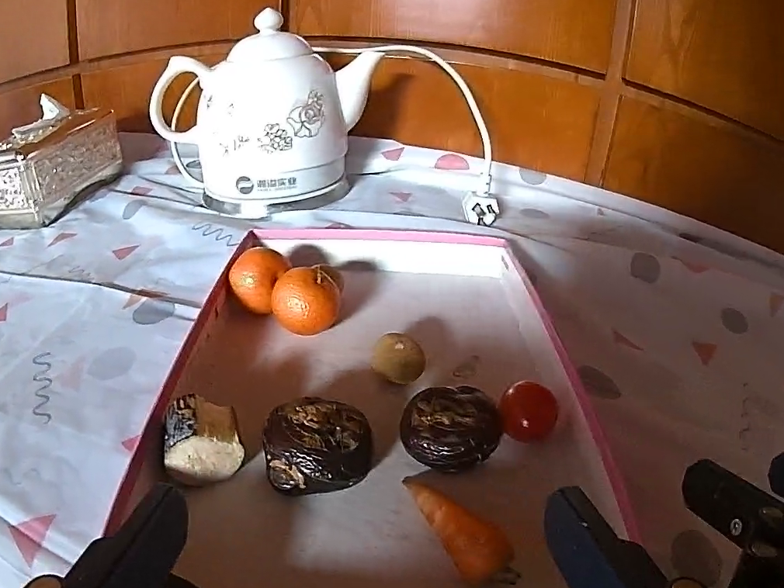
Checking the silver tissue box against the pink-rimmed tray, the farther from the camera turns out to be the silver tissue box.
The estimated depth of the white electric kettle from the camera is thirty-seven centimetres.
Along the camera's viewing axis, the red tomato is twenty centimetres out.
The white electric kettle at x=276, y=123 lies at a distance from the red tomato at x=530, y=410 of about thirty-two centimetres.
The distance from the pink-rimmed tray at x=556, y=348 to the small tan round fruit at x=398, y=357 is eight centimetres.
